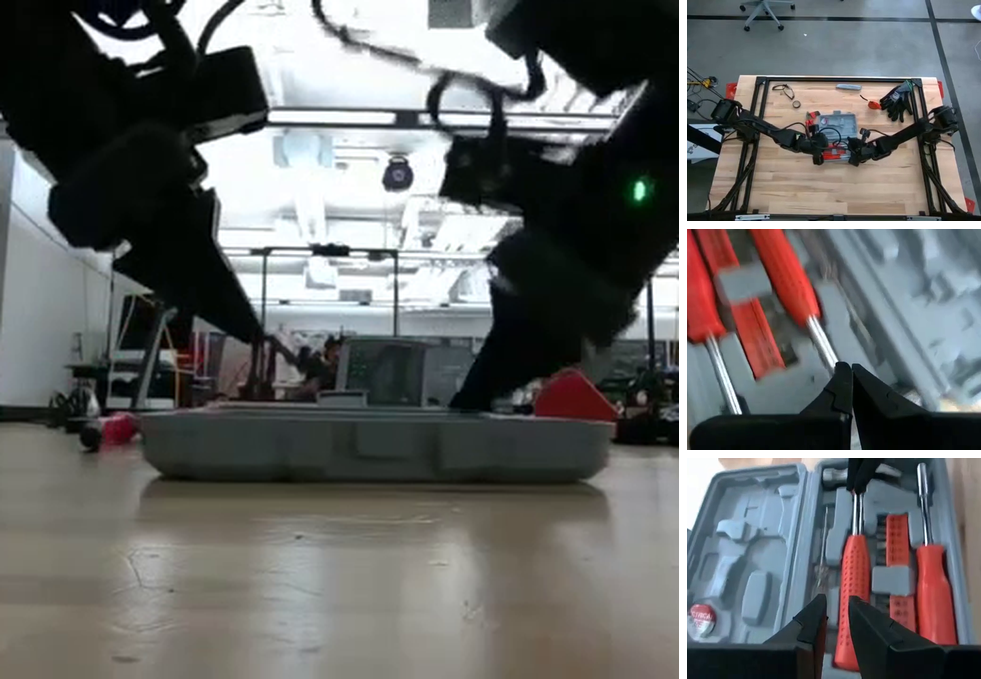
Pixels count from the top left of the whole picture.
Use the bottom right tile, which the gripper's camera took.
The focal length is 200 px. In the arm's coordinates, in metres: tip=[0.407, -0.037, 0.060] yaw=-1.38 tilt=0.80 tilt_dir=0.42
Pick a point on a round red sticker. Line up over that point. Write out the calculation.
Round red sticker: at (701, 619)
Where the gripper would land: (845, 620)
Offset right in the picture ≈ -0.136 m
Offset up in the picture ≈ 0.007 m
Picture right, in the arm's axes = (cos(yaw), sin(yaw)) = (cos(-1.38), sin(-1.38)) = (0.190, -0.982)
Picture up, in the arm's axes = (-sin(yaw), cos(yaw)) = (0.982, 0.190)
Move = offset right × picture right + offset up × picture up = -0.136 × (0.190, -0.982) + 0.007 × (0.982, 0.190) = (-0.019, 0.135) m
Target = tip + move = (0.407, -0.037) + (-0.019, 0.135) = (0.388, 0.098) m
Length of the move = √((-0.019)² + 0.135²) = 0.136 m
Already lined up (within 0.02 m)? 0.136 ≥ 0.02, so no
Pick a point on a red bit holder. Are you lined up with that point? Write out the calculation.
Red bit holder: at (897, 563)
Where the gripper would land: (845, 620)
Offset right in the picture ≈ 0.044 m
Offset up in the picture ≈ 0.044 m
Picture right, in the arm's axes = (cos(yaw), sin(yaw)) = (cos(-1.38), sin(-1.38)) = (0.190, -0.982)
Picture up, in the arm's axes = (-sin(yaw), cos(yaw)) = (0.982, 0.190)
Move = offset right × picture right + offset up × picture up = 0.044 × (0.190, -0.982) + 0.044 × (0.982, 0.190) = (0.052, -0.035) m
Target = tip + move = (0.407, -0.037) + (0.052, -0.035) = (0.459, -0.072) m
Length of the move = √(0.052² + (-0.035)²) = 0.063 m
Lined up (within 0.02 m)? 0.063 ≥ 0.02, so no
